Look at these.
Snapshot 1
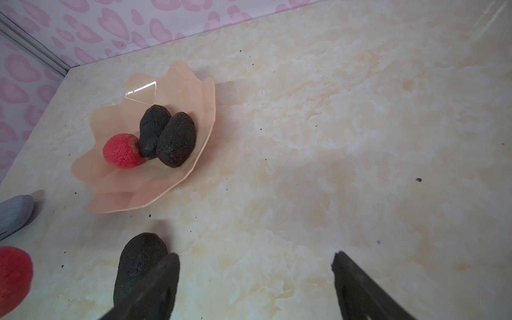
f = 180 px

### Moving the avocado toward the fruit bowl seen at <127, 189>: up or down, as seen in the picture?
down

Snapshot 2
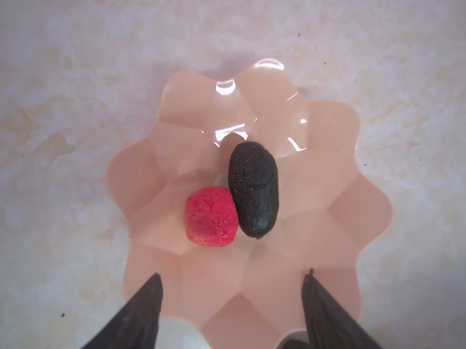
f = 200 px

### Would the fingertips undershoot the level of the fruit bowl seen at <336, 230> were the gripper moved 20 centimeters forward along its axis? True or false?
False

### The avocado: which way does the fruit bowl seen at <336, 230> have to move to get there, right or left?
left

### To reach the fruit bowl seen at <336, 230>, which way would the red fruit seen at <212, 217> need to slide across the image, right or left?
right

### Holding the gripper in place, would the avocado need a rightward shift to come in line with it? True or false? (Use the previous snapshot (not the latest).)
True

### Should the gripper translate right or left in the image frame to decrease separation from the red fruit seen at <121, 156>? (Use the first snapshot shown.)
left

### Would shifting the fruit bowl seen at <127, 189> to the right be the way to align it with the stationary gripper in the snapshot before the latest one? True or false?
True

